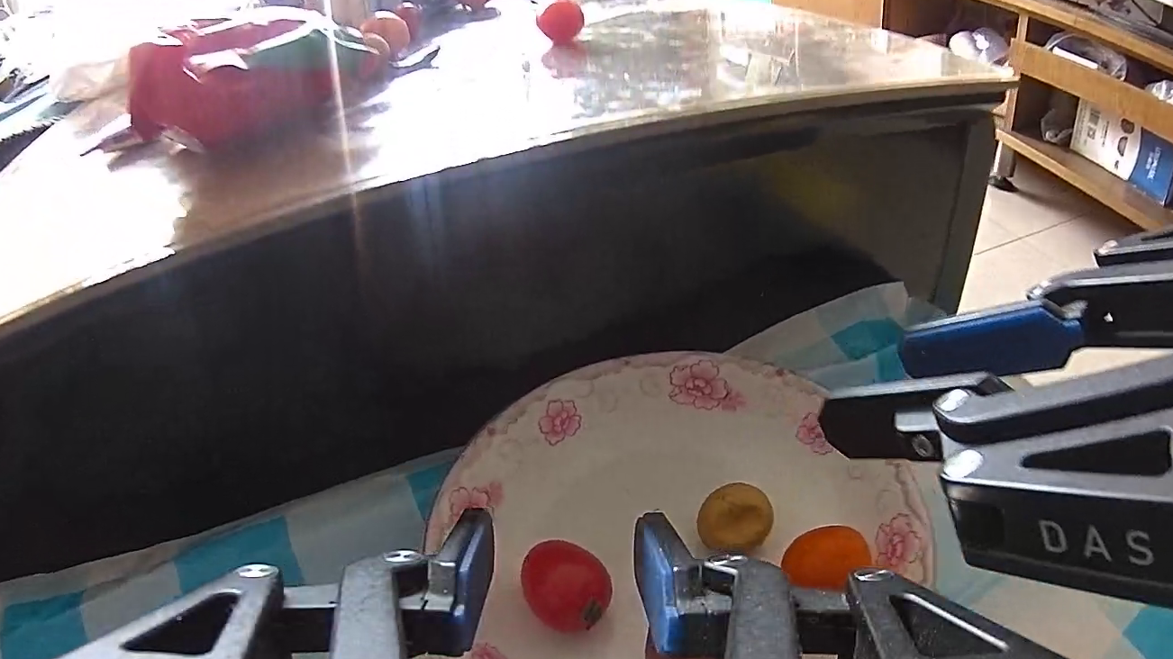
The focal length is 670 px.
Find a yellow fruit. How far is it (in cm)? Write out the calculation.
Position in the image: (731, 515)
Opposite edges: (697, 518), (774, 518)
Span in pixels = 774 - 697 = 77 px
Physical span ≈ 2.8 cm
Depth = focal length * physical span / span in pixels = 670 * 2.8 / 77 = 24.4 cm
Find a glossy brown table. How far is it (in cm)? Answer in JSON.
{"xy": [648, 98], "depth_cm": 23.6}
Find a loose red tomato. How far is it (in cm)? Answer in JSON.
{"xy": [560, 17], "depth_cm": 33.4}
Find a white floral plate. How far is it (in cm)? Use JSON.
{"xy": [620, 412], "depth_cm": 27.9}
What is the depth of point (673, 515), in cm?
25.1
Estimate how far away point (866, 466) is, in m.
0.23
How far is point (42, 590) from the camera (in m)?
0.23
